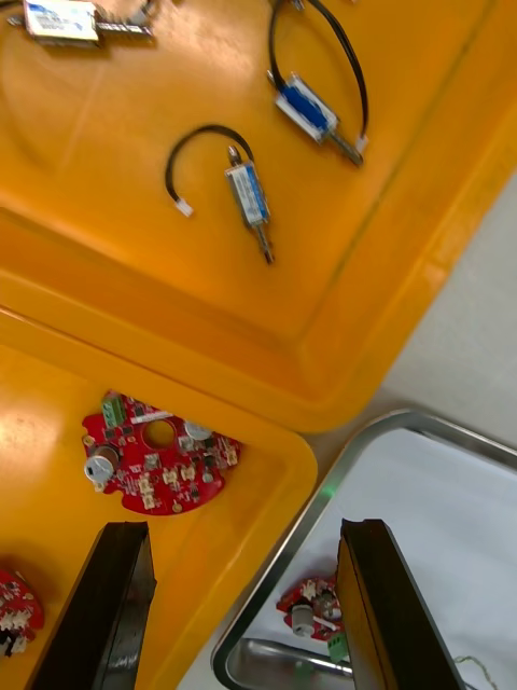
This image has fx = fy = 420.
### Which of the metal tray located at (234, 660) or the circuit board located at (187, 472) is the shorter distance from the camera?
The circuit board.

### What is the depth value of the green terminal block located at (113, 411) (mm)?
243 millimetres.

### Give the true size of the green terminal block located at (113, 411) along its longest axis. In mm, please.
19 millimetres.

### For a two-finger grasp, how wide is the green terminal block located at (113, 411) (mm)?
12 millimetres.

